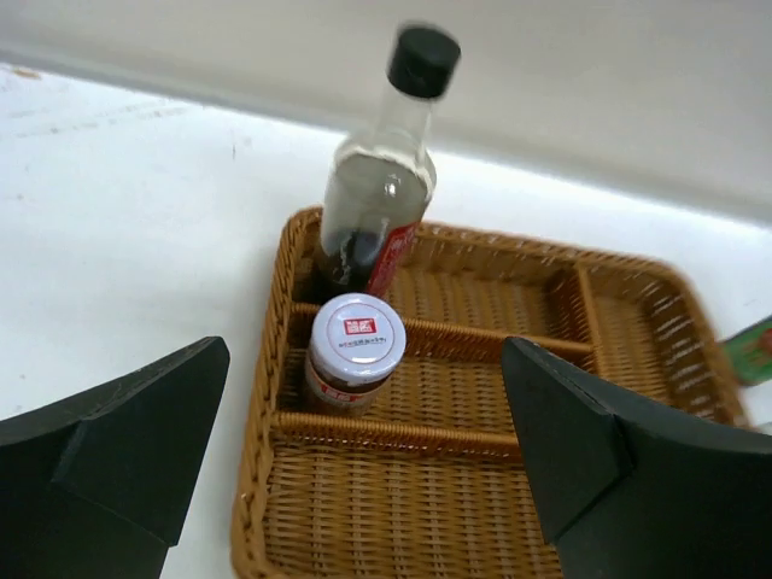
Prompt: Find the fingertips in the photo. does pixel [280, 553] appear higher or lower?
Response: lower

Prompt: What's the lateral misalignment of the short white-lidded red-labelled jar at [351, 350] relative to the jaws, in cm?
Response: 1.1 centimeters left

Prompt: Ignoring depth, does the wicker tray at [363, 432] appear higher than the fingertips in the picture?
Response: no

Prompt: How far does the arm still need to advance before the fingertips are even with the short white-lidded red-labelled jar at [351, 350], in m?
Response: 0.081 meters

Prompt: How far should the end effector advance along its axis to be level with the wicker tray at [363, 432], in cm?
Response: 5.0 centimeters

